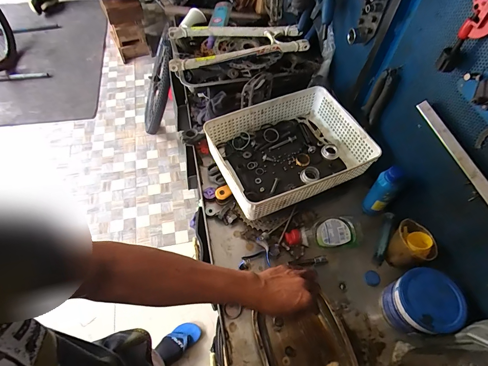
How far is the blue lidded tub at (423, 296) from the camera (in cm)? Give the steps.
Opposite edges: (380, 301), (466, 301)
Real span ≈ 15.8 cm
Span in pixels = 466 − 380 = 86 px
Focal length ≈ 290 px
Distance from the camera = focal length × real span ÷ span in pixels = 290 × 15.8 ÷ 86 = 53.3 cm
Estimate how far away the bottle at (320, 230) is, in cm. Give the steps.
Opposite edges: (284, 242), (356, 228)
Real span ≈ 15.9 cm
Span in pixels = √((356 − 284)² + (242 − 228)²) = 73 px
Distance from the camera = focal length × real span ÷ span in pixels = 290 × 15.9 ÷ 73 = 63.2 cm
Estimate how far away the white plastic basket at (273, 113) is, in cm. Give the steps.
Opposite edges: (222, 176), (357, 121)
Real span ≈ 34.2 cm
Span in pixels = √((357 − 222)² + (176 − 121)²) = 146 px
Distance from the camera = focal length × real span ÷ span in pixels = 290 × 34.2 ÷ 146 = 67.9 cm
